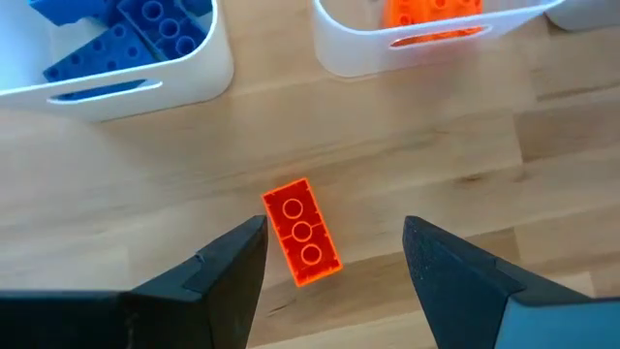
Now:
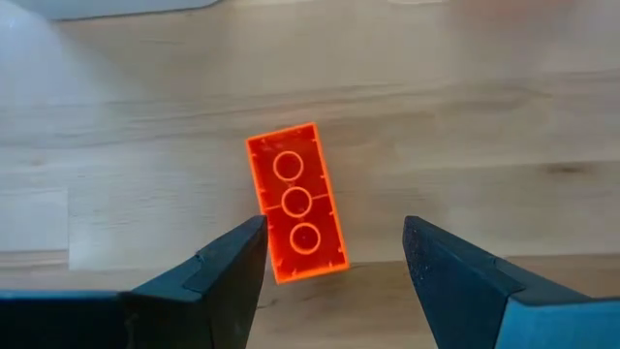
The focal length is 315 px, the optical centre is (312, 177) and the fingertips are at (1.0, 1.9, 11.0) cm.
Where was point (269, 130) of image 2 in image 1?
[274, 184]
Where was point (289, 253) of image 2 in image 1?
[302, 266]
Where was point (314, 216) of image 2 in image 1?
[314, 239]
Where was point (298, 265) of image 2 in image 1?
[309, 272]
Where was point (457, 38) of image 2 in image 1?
[390, 101]
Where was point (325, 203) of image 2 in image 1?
[321, 229]
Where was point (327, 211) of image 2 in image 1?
[323, 234]
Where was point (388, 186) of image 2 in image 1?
[360, 208]
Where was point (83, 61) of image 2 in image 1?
[123, 150]
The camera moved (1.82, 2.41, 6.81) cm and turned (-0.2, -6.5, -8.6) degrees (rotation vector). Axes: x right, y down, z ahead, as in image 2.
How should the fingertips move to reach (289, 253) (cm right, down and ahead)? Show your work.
Match in image 1: (302, 266)
Lens distortion: small
With the camera's turn undone = (302, 266) rotated by (0.2, 6.5, 8.6) degrees = (325, 265)
Parallax in x = 325 - 289 = 36 px
Pixels from centre = 325 - 312 = 13 px
Depth = (focal length · move right - pixels from centre · move ahead) / parallax = (315 · 1.82 - 13 · 6.81) / 36 = (573.3 - 88.53) / 36 = 484.77 / 36 = 13.5 cm
Right of the camera = (x - centre x) · depth / focal length = (289 - 312) · 13.5 / 315 = -1.0 cm
Down from the camera = (y - centre y) · depth / focal length = (253 - 177) · 13.5 / 315 = 3.3 cm
Offset = (right, down, depth) - fingertips = (-1.0, 3.3, 13.5) - (1.0, 1.9, 11.0) = (-2.0, 1.4, 2.5) cm
Between the fingers? no
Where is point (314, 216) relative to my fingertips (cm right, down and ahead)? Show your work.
Match in image 1: (314, 239)
Lens distortion: small
With the camera's turn undone = (314, 239) rotated by (0.2, 6.5, 8.6) degrees = (340, 240)
Parallax in x = 340 - 314 = 26 px
Pixels from centre = 340 - 312 = 28 px
Depth = (focal length · move right - pixels from centre · move ahead) / parallax = (315 · 1.82 - 28 · 6.81) / 26 = (573.3 - 190.68) / 26 = 382.62 / 26 = 14.7 cm
Right of the camera = (x - centre x) · depth / focal length = (314 - 312) · 14.7 / 315 = 0.1 cm
Down from the camera = (y - centre y) · depth / focal length = (216 - 177) · 14.7 / 315 = 1.8 cm
Offset = (right, down, depth) - fingertips = (0.1, 1.8, 14.7) - (1.0, 1.9, 11.0) = (-0.9, -0.1, 3.7) cm
Between the fingers? no
